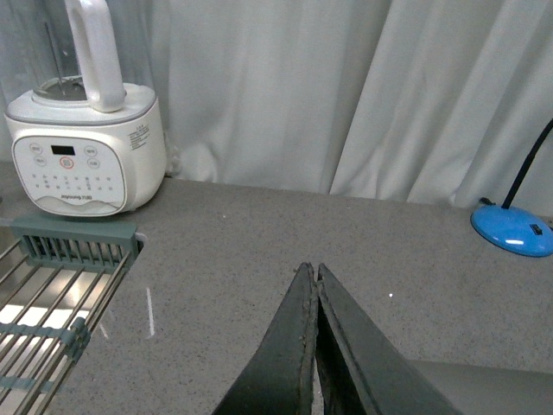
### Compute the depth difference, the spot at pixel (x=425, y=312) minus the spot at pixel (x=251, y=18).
-3.0 in

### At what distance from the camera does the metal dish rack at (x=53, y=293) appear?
20.0 in

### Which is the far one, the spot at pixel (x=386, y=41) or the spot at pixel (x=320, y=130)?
the spot at pixel (x=320, y=130)

